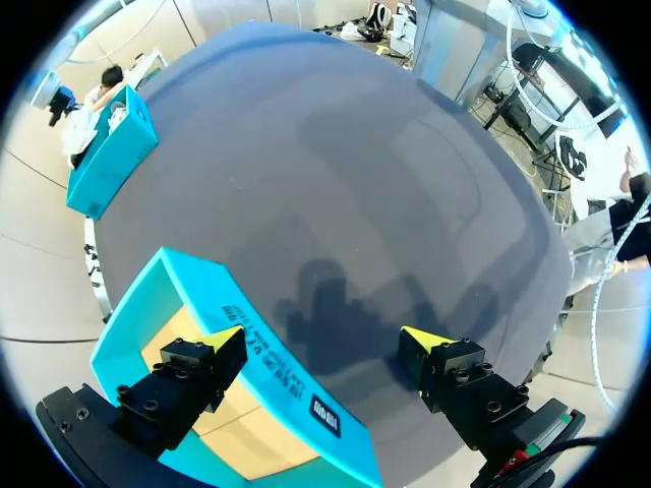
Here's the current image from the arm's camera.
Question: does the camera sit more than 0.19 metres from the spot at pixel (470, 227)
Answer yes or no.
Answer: Yes

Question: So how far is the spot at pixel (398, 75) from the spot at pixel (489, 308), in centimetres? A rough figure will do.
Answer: 58 centimetres

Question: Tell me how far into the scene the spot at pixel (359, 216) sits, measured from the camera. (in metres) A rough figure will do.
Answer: 0.32 metres

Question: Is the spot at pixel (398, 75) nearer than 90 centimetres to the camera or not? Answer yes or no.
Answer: Yes

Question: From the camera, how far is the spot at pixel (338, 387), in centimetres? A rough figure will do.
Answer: 27 centimetres

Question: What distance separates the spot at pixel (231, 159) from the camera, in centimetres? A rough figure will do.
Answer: 36 centimetres

